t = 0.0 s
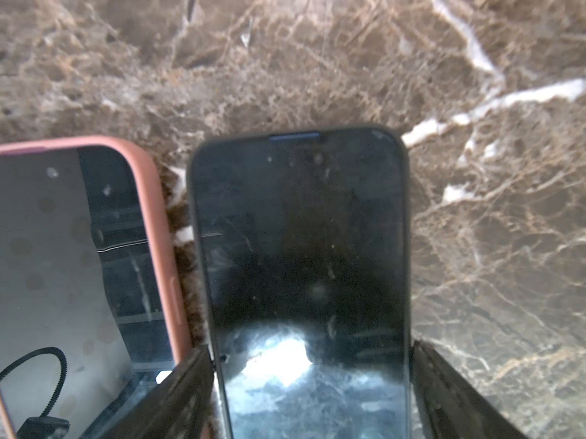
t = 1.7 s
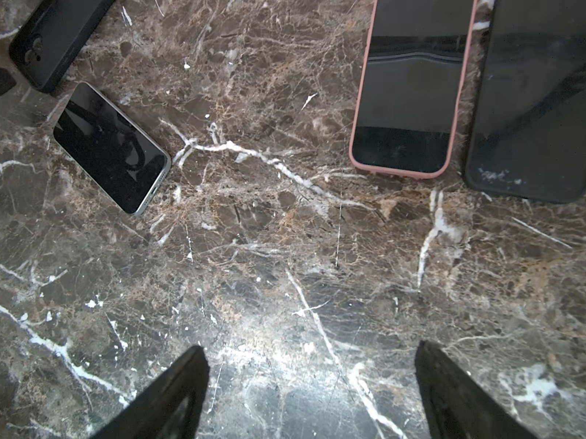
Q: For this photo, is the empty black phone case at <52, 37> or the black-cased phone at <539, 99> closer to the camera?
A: The black-cased phone, by the look of it.
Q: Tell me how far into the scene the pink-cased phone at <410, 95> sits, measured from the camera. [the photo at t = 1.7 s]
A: It's roughly 17.8 centimetres from the lens.
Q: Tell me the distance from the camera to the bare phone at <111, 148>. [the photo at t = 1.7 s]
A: Estimated at 27.0 centimetres.
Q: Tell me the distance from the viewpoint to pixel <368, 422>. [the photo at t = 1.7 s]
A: 18.6 centimetres from the camera.
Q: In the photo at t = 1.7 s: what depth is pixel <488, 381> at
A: I'd say 16.2 centimetres.
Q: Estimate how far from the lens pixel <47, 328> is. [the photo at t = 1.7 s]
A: Pixel <47, 328> sits about 29.5 centimetres away.
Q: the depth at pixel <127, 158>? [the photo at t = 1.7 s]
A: Close to 26.3 centimetres.
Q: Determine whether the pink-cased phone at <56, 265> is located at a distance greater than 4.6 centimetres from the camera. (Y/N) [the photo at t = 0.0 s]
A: Y
